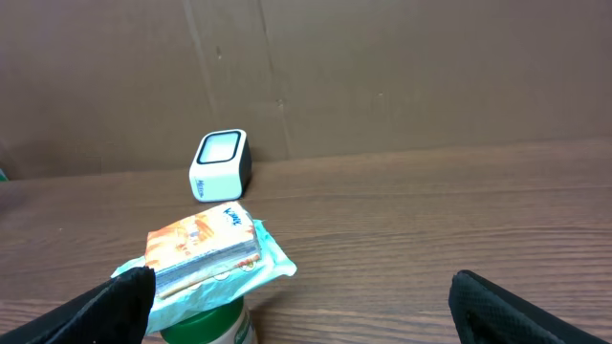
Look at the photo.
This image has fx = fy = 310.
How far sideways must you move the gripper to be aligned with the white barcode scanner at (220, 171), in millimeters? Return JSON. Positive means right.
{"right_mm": -139}

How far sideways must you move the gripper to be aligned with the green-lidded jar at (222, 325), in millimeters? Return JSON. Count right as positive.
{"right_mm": -59}

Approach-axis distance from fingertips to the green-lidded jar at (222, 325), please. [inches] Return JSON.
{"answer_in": 3.3}

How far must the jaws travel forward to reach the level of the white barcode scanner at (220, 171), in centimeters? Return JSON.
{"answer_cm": 38.9}

